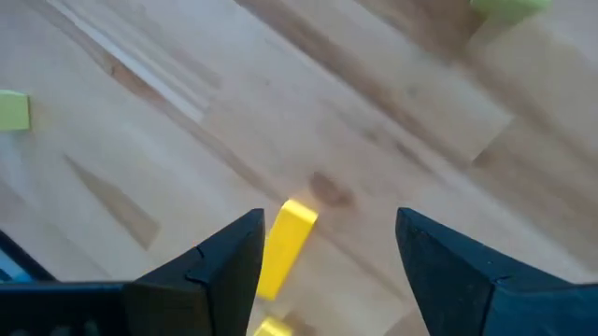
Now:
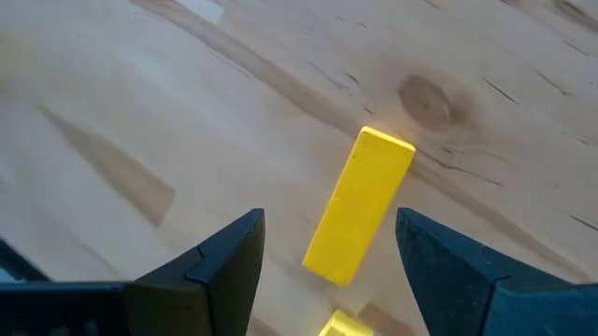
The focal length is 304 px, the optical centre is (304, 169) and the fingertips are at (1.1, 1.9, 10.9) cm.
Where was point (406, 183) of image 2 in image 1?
[313, 236]
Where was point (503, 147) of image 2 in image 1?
[369, 222]
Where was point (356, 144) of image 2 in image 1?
[282, 208]
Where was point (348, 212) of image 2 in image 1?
[273, 253]
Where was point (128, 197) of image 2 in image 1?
[125, 225]
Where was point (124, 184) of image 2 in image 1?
[123, 216]
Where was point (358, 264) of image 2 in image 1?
[279, 287]
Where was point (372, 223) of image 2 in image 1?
[287, 261]
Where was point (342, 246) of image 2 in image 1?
[269, 275]
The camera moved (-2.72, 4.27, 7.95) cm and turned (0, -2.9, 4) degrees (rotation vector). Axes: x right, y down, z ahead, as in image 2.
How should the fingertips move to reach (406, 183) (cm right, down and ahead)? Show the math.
Same point in image 1: (313, 236)
Lens distortion: small
Without the rotation = (313, 236) rotated by (0, 2.9, -4) degrees = (333, 235)
Parallax in x = 333 − 406 = -73 px
Pixels from centre = 333 − 304 = 29 px
Depth = (focal length × move right − pixels from centre × move ahead) ÷ parallax = (304 × (-2.72) − 29 × 7.95) ÷ (-73) = (-826.88 − 230.55) ÷ (-73) = -1057.43 ÷ (-73) = 14.5 cm
Right of the camera = (x − centre x) × depth ÷ focal length = (406 − 304) × 14.5 ÷ 304 = 4.9 cm
Down from the camera = (y − centre y) × depth ÷ focal length = (183 − 169) × 14.5 ÷ 304 = 0.7 cm
From the fingertips = (right, down, depth) − fingertips = (4.9, 0.7, 14.5) − (1.1, 1.9, 10.9) = (3.8, -1.2, 3.6) cm
Would the fingertips close on that exact spot? no
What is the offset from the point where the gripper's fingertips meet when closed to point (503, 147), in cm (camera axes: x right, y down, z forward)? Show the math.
Same point in image 1: (369, 222)
Lens distortion: small
Without the rotation = (369, 222) rotated by (0, 2.9, -4) degrees = (389, 217)
Parallax in x = 389 − 503 = -114 px
Pixels from centre = 389 − 304 = 85 px
Depth = (focal length × move right − pixels from centre × move ahead) ÷ parallax = (304 × (-2.72) − 85 × 7.95) ÷ (-114) = (-826.88 − 675.75) ÷ (-114) = -1502.63 ÷ (-114) = 13.2 cm
Right of the camera = (x − centre x) × depth ÷ focal length = (503 − 304) × 13.2 ÷ 304 = 8.6 cm
Down from the camera = (y − centre y) × depth ÷ focal length = (147 − 169) × 13.2 ÷ 304 = -1.0 cm
From the fingertips = (right, down, depth) − fingertips = (8.6, -1.0, 13.2) − (1.1, 1.9, 10.9) = (7.5, -2.9, 2.3) cm
Would the fingertips close on that exact spot? no
